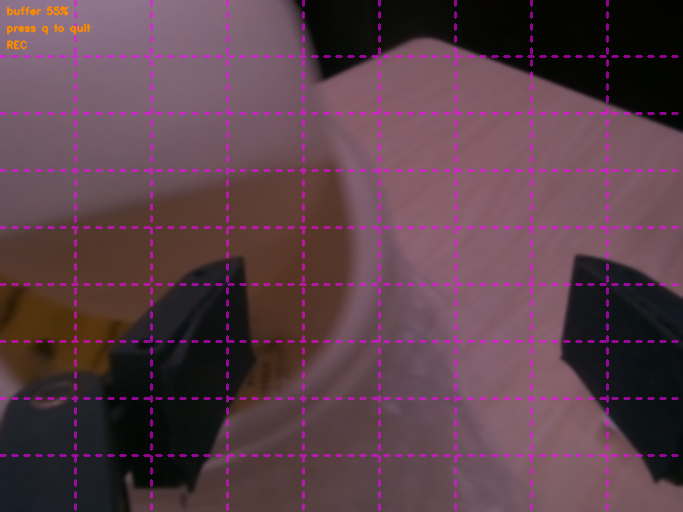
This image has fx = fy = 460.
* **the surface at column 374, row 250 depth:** 12.9 centimetres.
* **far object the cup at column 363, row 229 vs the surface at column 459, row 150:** The surface at column 459, row 150.
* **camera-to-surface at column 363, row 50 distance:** 111.8 centimetres.
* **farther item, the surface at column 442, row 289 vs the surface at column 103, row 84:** The surface at column 442, row 289.
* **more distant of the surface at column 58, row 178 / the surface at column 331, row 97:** The surface at column 331, row 97.
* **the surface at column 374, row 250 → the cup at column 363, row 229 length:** 0.7 centimetres.
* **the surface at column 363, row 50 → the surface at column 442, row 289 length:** 96.2 centimetres.
